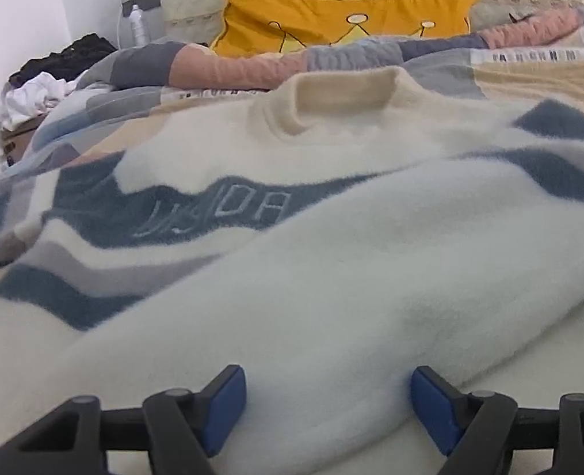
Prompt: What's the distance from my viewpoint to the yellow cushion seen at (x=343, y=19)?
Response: Estimated at 893 millimeters.

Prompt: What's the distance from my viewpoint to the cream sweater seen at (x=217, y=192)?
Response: Estimated at 338 millimeters.

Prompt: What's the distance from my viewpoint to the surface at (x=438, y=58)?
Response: Estimated at 639 millimeters.

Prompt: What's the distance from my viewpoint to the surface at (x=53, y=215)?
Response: Estimated at 308 millimeters.

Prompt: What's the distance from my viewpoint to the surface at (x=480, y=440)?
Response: Estimated at 67 millimeters.

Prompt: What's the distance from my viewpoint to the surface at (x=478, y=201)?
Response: Estimated at 217 millimeters.

